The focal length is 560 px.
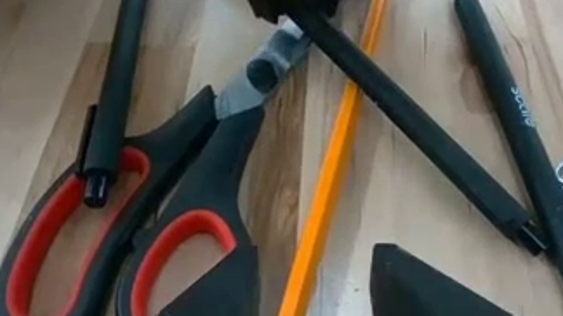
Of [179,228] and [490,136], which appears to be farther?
[490,136]

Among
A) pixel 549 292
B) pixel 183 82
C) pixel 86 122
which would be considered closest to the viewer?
pixel 549 292

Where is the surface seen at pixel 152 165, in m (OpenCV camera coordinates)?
(-0.042, 0.003, 0.182)

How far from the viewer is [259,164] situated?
19.2 cm

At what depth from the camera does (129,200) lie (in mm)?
176

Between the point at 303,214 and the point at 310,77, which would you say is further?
the point at 310,77

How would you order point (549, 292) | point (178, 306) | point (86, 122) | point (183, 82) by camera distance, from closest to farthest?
point (178, 306), point (549, 292), point (86, 122), point (183, 82)

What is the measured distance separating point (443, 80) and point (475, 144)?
0.103ft

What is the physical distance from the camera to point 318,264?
16.8 centimetres

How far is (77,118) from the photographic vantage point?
203 mm

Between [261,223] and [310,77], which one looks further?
[310,77]

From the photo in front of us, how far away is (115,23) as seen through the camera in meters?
0.224

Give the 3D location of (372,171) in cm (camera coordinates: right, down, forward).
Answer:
(3.1, 0.4, 19.1)

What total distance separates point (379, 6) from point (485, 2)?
4.8 centimetres

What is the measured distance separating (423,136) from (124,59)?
4.33 inches

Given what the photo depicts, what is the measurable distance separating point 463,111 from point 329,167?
0.059 m

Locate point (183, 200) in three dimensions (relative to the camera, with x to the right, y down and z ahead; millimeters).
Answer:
(-31, 13, 176)

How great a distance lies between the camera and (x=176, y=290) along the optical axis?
164 millimetres

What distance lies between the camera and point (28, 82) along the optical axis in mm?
213

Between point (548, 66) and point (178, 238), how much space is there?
0.512 ft

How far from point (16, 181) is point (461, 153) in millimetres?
147

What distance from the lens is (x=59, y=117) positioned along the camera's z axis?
0.667 ft

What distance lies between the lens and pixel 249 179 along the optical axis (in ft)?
0.617
